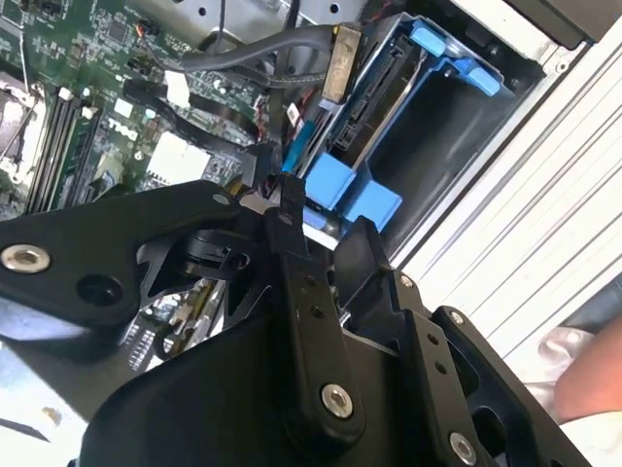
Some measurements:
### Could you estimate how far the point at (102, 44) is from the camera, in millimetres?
302 millimetres

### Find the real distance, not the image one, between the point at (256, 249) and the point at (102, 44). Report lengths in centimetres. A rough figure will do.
29 centimetres

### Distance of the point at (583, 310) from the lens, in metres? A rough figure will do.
0.61 metres

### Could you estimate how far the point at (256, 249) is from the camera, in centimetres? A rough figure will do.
11 centimetres

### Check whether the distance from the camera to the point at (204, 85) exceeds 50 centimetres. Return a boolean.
false

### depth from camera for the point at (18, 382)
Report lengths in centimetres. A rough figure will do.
6 centimetres

